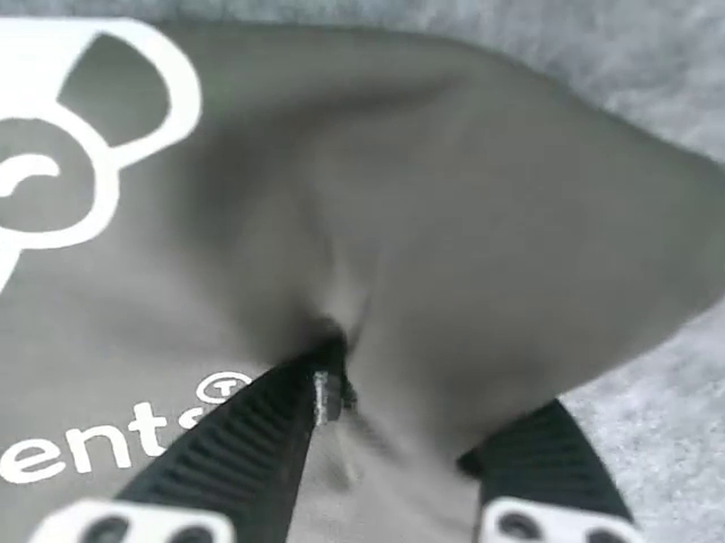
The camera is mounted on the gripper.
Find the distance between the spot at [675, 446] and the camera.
Approximately 146 mm
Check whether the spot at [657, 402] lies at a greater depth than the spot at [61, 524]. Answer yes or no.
Yes
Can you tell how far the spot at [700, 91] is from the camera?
Approximately 84 mm
